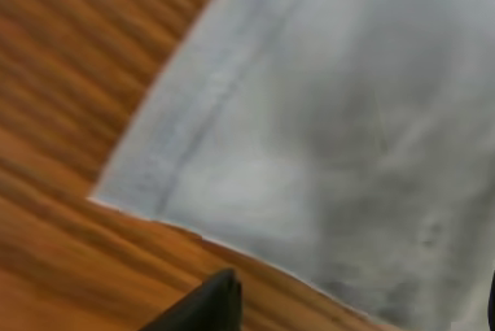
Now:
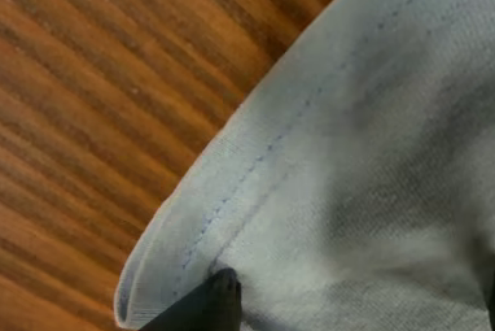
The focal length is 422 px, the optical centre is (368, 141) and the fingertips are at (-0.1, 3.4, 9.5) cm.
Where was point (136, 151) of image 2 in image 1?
[114, 69]
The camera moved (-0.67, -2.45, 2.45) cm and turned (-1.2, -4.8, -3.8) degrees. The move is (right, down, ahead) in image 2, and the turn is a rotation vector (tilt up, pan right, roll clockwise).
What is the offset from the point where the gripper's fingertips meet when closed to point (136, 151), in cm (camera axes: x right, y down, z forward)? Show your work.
Same point in image 1: (114, 69)
Lens distortion: small
With the camera's turn undone = (114, 69) rotated by (1.2, 4.8, 3.8) degrees = (164, 48)
Disparity in y = 48 - 151 = -103 px
Pixels from centre = 48 - 141 = -93 px
Depth = (focal length * move down - pixels from centre * move ahead) / disparity = (422 * (-2.45) - (-93) * 2.45) / (-103) = (-1033.9 - (-227.85)) / (-103) = -806.05 / (-103) = 7.8 cm
Right of the camera = (x - centre x) * depth / focal length = (136 - 368) * 7.8 / 422 = -4.3 cm
Down from the camera = (y - centre y) * depth / focal length = (151 - 141) * 7.8 / 422 = 0.2 cm
From the fingertips = (right, down, depth) - fingertips = (-4.3, 0.2, 7.8) - (-0.1, 3.4, 9.5) = (-4.2, -3.2, -1.7) cm
Between the fingers? no
